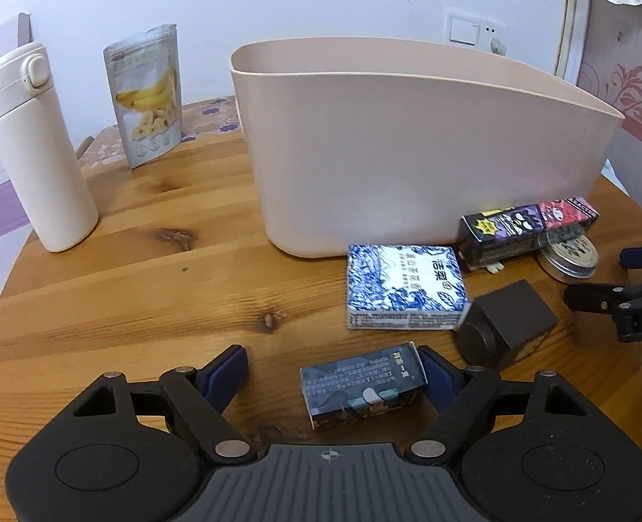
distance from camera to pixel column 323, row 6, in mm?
460 millimeters

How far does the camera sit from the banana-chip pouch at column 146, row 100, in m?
0.305 meters

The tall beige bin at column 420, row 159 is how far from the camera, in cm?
15.7 centimeters

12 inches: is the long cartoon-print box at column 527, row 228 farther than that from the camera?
Nope

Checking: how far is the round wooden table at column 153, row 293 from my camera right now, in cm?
19.5 centimeters

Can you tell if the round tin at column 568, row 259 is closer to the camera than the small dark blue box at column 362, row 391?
Nope

